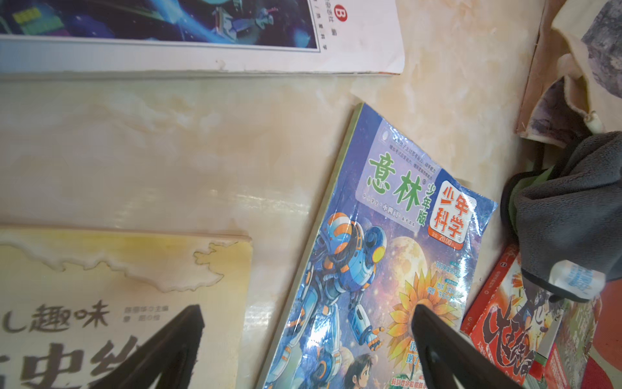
Straight-line range from the fingertips to the book at (392,252): 11 cm.
